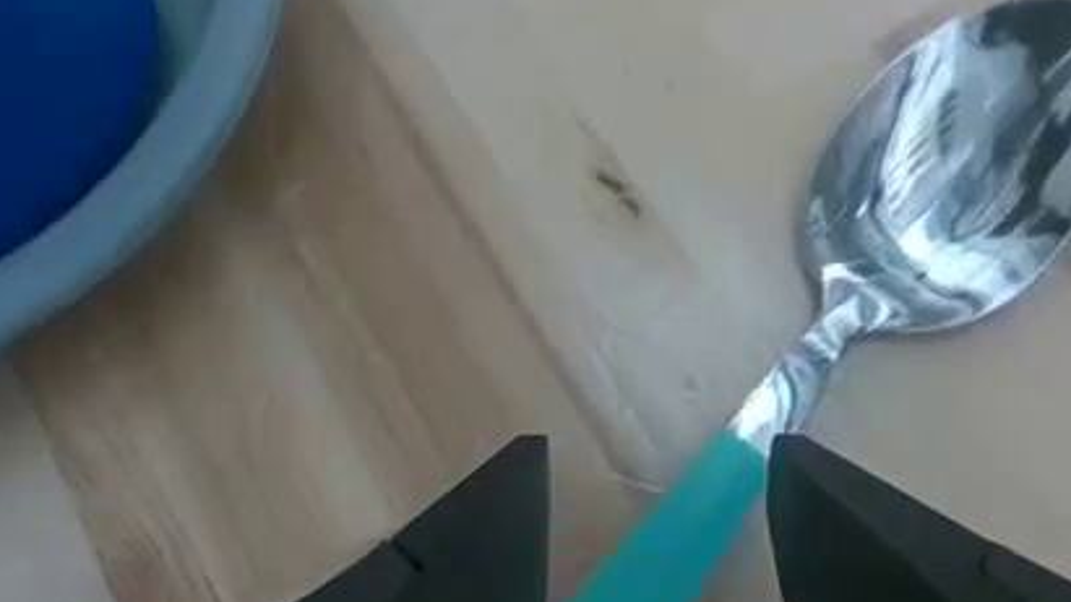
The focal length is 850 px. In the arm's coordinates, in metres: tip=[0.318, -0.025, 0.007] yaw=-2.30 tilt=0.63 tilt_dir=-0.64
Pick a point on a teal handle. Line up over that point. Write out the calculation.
Teal handle: pixel (660, 530)
Going straight down, the gripper lands at: (654, 480)
Gap right in the image: about 0.001 m
Gap up in the image: about -0.007 m
Image right, in the arm's axes = (cos(yaw), sin(yaw)) = (cos(-2.30), sin(-2.30)) = (-0.666, -0.746)
Image up, in the arm's axes = (-sin(yaw), cos(yaw)) = (0.746, -0.666)
Move = gap right * image right + gap up * image up = 0.001 * (-0.666, -0.746) + (-0.007) * (0.746, -0.666) = (-0.006, 0.004) m
Goal = tip + move = (0.318, -0.025) + (-0.006, 0.004) = (0.312, -0.021) m
Distance to move = sqrt((-0.006)^2 + 0.004^2) = 0.007 m
Lined up to begin with (within 0.02 m)? 0.007 < 0.02, so yes
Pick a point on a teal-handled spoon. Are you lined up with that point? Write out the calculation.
Teal-handled spoon: pixel (965, 157)
Going straight down, the gripper lands at: (654, 480)
Gap right in the image: about 0.051 m
Gap up in the image: about 0.051 m
Image right, in the arm's axes = (cos(yaw), sin(yaw)) = (cos(-2.30), sin(-2.30)) = (-0.666, -0.746)
Image up, in the arm's axes = (-sin(yaw), cos(yaw)) = (0.746, -0.666)
Move = gap right * image right + gap up * image up = 0.051 * (-0.666, -0.746) + 0.051 * (0.746, -0.666) = (0.004, -0.072) m
Goal = tip + move = (0.318, -0.025) + (0.004, -0.072) = (0.322, -0.097) m
Distance to move = sqrt(0.004^2 + (-0.072)^2) = 0.072 m
Lined up (within 0.02 m)? 0.072 >= 0.02, so no
